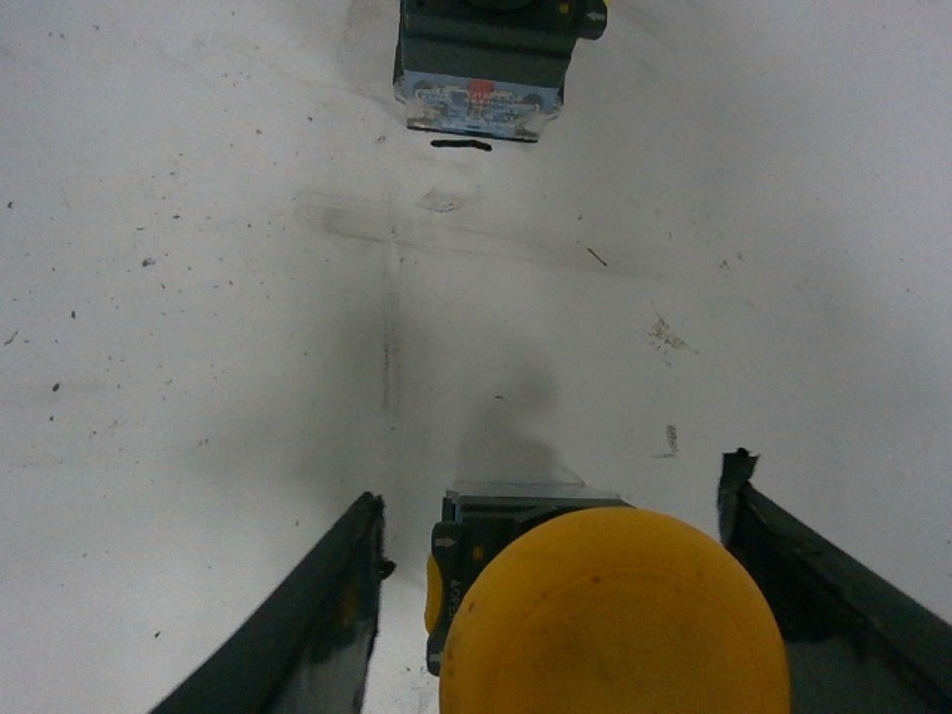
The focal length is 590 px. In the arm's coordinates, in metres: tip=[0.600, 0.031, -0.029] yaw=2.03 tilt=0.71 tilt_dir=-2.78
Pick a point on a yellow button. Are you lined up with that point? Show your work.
Yellow button: at (613, 612)
Where the gripper would land, going straight down: (523, 497)
Offset right in the image ≈ 0.004 m
Offset up in the image ≈ -0.011 m
Image right, in the arm's axes = (cos(yaw), sin(yaw)) = (cos(2.03), sin(2.03)) = (-0.443, 0.896)
Image up, in the arm's axes = (-sin(yaw), cos(yaw)) = (-0.896, -0.443)
Move = offset right × image right + offset up × image up = 0.004 × (-0.443, 0.896) + (-0.011) × (-0.896, -0.443) = (0.008, 0.008) m
Goal = tip + move = (0.600, 0.031) + (0.008, 0.008) = (0.608, 0.039) m
Distance to move = √(0.008² + 0.008²) = 0.011 m
Lined up (within 0.02 m)? 0.011 < 0.02, so yes
